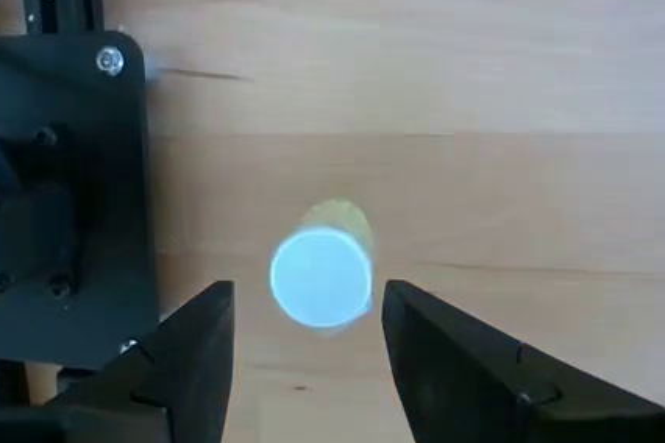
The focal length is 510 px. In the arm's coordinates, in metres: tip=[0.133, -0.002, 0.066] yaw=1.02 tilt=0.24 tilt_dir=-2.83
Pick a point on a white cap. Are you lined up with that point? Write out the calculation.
White cap: at (323, 276)
Going straight down, the gripper lands at: (314, 275)
Error right in the image ≈ 0.002 m
Error up in the image ≈ 0.000 m
Image right, in the arm's axes = (cos(yaw), sin(yaw)) = (cos(1.02), sin(1.02)) = (0.523, 0.852)
Image up, in the arm's axes = (-sin(yaw), cos(yaw)) = (-0.852, 0.523)
Move = error right * image right + error up * image up = 0.002 * (0.523, 0.852) + 0.000 * (-0.852, 0.523) = (0.001, 0.002) m
Target = tip + move = (0.133, -0.002) + (0.001, 0.002) = (0.134, 0.000) m
Distance to move = sqrt(0.001^2 + 0.002^2) = 0.002 m
Lined up (within 0.02 m)? 0.002 < 0.02, so yes
